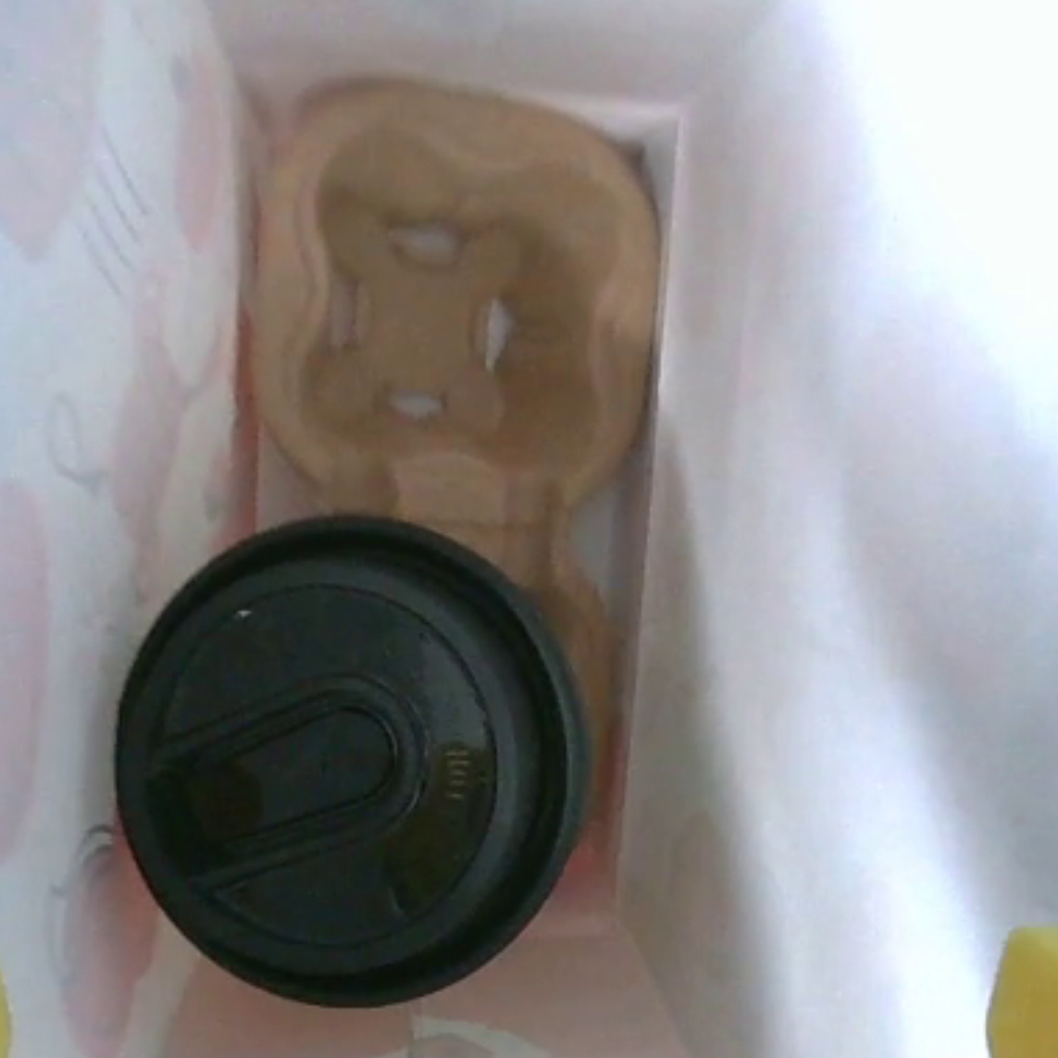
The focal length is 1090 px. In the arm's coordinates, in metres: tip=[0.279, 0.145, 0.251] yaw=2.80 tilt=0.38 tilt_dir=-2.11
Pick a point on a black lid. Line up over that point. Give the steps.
Black lid: at (354, 759)
Going straight down, the gripper lands at: (448, 733)
Error right in the image ≈ -0.017 m
Error up in the image ≈ -0.004 m
Image right, in the arm's axes = (cos(yaw), sin(yaw)) = (cos(2.80), sin(2.80)) = (-0.942, 0.335)
Image up, in the arm's axes = (-sin(yaw), cos(yaw)) = (-0.335, -0.942)
Move = error right × image right + error up × image up = -0.017 × (-0.942, 0.335) + (-0.004) × (-0.335, -0.942) = (0.017, -0.002) m
Target = tip + move = (0.279, 0.145) + (0.017, -0.002) = (0.296, 0.143) m
Distance to move = √(0.017² + (-0.002)²) = 0.017 m
Lined up already (within 0.02 m)? 0.017 < 0.02, so yes
